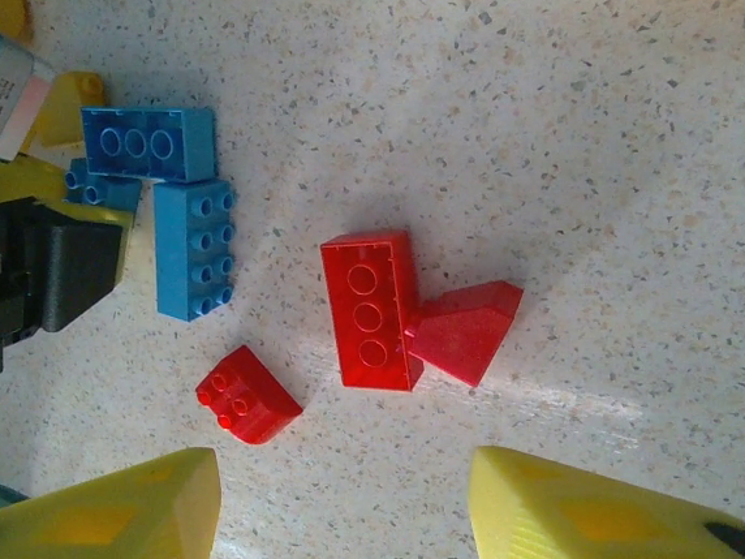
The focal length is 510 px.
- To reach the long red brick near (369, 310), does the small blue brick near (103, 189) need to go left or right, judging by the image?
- Right.
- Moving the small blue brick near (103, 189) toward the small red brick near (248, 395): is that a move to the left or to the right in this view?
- Right.
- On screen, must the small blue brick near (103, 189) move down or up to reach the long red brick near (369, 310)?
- Down.
